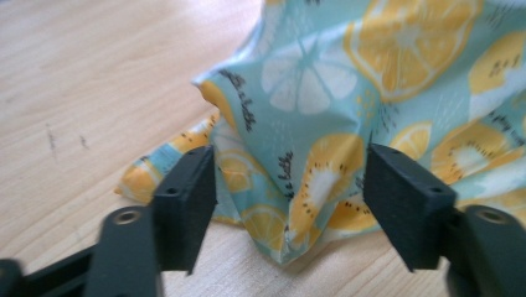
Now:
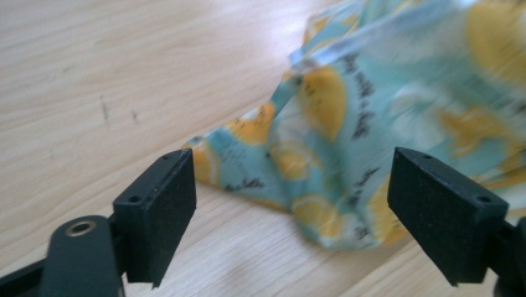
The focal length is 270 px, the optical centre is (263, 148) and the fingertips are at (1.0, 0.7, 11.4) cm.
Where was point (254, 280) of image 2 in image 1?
out of view
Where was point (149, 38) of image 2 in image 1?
[98, 55]
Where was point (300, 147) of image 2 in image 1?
[240, 155]
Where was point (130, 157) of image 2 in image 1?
[79, 188]
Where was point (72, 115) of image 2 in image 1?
[16, 149]
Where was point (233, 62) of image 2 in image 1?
[186, 69]
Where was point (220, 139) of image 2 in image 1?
[165, 156]
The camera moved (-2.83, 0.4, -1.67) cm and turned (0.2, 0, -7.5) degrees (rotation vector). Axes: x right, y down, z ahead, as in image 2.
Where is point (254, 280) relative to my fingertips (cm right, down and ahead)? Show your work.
Match in image 1: out of view, so can't triangulate
Estimated depth ~ 14.4 cm
Right of the camera = (x - centre x) * depth / focal length = (254 - 263) * 14.4 / 270 = -0.5 cm
Down from the camera = (y - centre y) * depth / focal length = (280 - 148) * 14.4 / 270 = 7.0 cm
From the fingertips = (right, down, depth) - fingertips = (-0.5, 7.0, 14.4) - (1.0, 0.7, 11.4) = (-1.5, 6.3, 3.0) cm
Between the fingers? no
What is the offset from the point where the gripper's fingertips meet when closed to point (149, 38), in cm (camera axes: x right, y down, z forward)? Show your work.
Match in image 1: (98, 55)
Lens distortion: small
Corrected for the turn = (98, 55) rotated by (-0.2, 0, 7.5) degrees = (112, 35)
Disparity in x = 112 - 149 = -37 px
Pixels from centre = 112 - 263 = -151 px
Depth = (focal length * move right - pixels from centre * move ahead) / disparity = (270 * (-2.83) - (-151) * (-1.67)) / (-37) = (-764.1 - 252.17) / (-37) = -1016.27 / (-37) = 27.5 cm
Right of the camera = (x - centre x) * depth / focal length = (149 - 263) * 27.5 / 270 = -11.6 cm
Down from the camera = (y - centre y) * depth / focal length = (38 - 148) * 27.5 / 270 = -11.2 cm
From the fingertips = (right, down, depth) - fingertips = (-11.6, -11.2, 27.5) - (1.0, 0.7, 11.4) = (-12.6, -11.9, 16.1) cm
Between the fingers? no
